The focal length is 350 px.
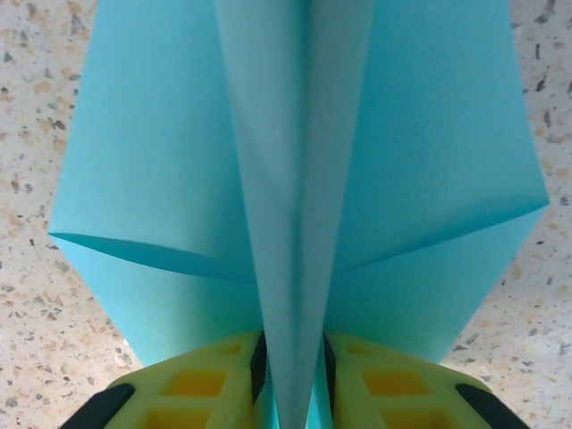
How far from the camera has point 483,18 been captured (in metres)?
0.068

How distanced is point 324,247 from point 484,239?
0.119 feet

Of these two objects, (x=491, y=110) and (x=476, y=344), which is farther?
(x=476, y=344)

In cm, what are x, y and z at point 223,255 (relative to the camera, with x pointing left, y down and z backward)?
(1.5, 0.9, -8.1)

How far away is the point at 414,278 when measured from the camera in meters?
0.080

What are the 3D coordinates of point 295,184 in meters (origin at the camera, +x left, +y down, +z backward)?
(-0.002, -0.007, -0.071)

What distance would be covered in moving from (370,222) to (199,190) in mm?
39

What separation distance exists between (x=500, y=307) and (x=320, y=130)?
65mm

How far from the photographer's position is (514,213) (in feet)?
0.254

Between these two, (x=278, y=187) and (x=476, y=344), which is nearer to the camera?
(x=278, y=187)

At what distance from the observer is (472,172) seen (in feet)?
0.245

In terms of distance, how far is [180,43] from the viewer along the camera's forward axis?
0.233ft

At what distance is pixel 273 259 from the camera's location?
7.6 centimetres

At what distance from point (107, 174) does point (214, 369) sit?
0.048 m

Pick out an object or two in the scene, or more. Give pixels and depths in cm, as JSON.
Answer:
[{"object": "plane", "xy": [180, 152], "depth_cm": 7.7}]

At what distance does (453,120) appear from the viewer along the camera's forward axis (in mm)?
72

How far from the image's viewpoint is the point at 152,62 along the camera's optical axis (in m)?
0.072
